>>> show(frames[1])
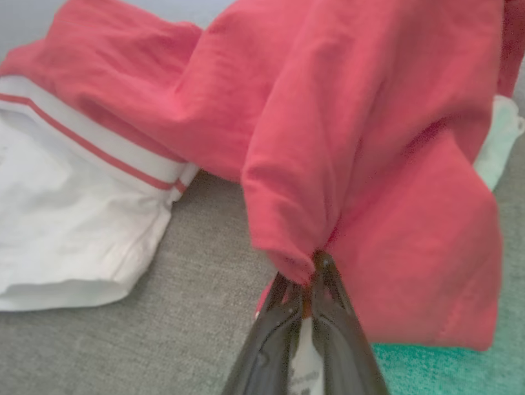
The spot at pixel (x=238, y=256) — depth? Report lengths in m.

0.121 m

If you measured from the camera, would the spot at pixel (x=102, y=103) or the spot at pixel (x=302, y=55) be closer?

the spot at pixel (x=302, y=55)

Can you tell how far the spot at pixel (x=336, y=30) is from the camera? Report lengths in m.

0.093 m

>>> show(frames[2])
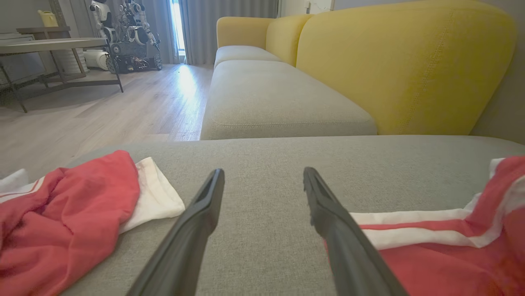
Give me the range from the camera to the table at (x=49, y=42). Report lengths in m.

1.391 m

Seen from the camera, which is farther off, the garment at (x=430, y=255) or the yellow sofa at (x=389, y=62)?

the yellow sofa

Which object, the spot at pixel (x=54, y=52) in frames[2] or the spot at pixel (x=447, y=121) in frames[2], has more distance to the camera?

the spot at pixel (x=54, y=52) in frames[2]

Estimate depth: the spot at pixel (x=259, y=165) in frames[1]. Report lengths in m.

0.086 m

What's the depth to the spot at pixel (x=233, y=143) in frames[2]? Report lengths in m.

0.398 m

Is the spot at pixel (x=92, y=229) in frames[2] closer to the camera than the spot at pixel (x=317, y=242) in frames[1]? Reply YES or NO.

NO

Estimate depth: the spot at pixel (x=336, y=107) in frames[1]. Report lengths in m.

0.089 m

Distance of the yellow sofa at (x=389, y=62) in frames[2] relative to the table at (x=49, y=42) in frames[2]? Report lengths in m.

2.211 m

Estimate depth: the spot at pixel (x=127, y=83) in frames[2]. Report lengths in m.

2.213 m

